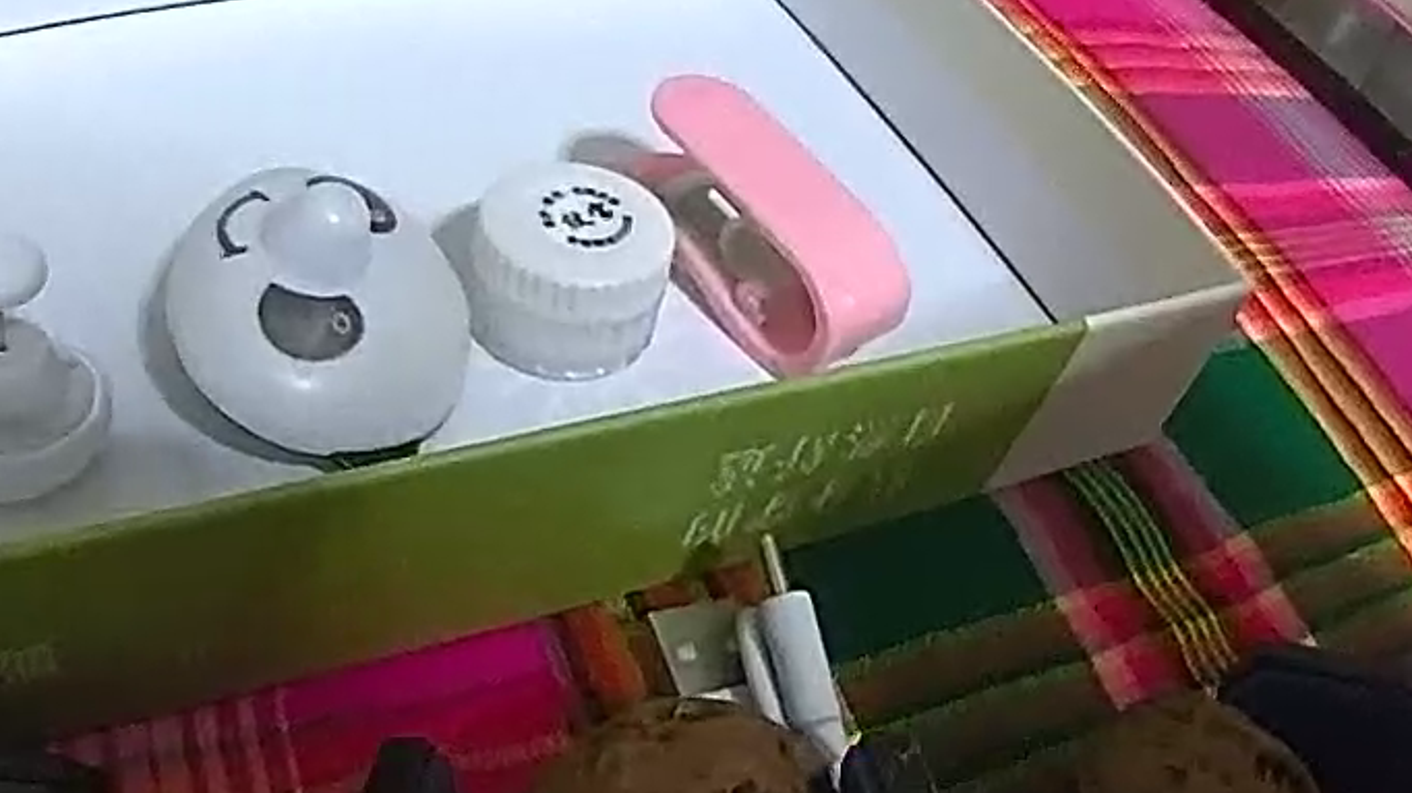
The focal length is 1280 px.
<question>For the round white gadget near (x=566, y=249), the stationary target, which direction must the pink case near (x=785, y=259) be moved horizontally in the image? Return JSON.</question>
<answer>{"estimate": "left"}</answer>
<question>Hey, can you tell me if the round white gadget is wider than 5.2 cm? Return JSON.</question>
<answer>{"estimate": false}</answer>
